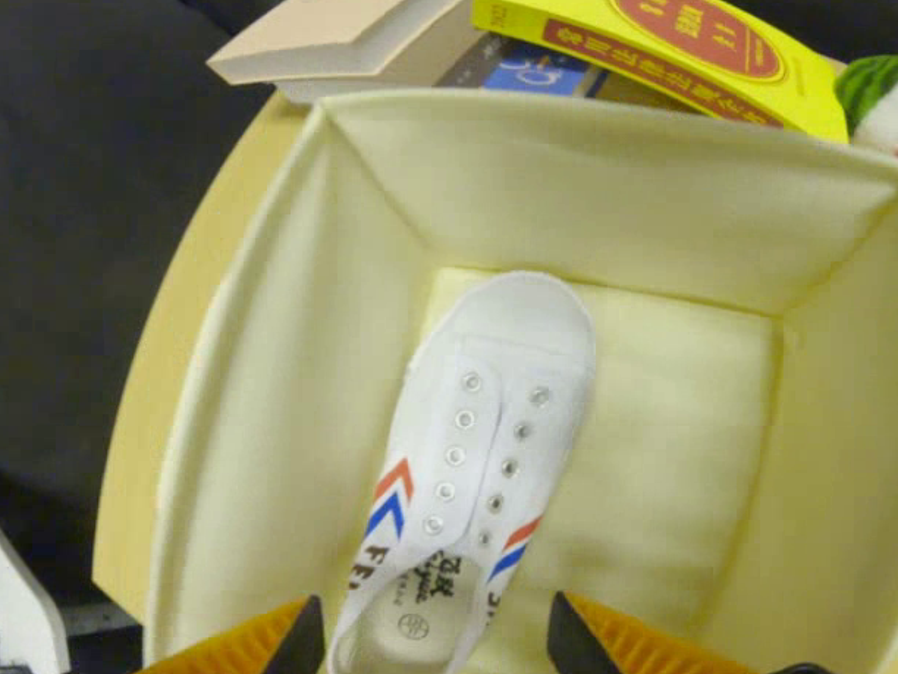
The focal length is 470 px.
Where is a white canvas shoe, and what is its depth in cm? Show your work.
Pixel: (476, 450)
Endpoints: (383, 467), (540, 520)
Apparent span = √((540 − 383)² + (520 − 467)²) = 166 px
True span ≈ 7.9 cm
Distance = focal length × true span ÷ apparent span = 470 × 7.9 ÷ 166 = 22.4 cm
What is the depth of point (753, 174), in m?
0.10
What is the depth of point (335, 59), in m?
0.21
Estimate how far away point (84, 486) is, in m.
0.65
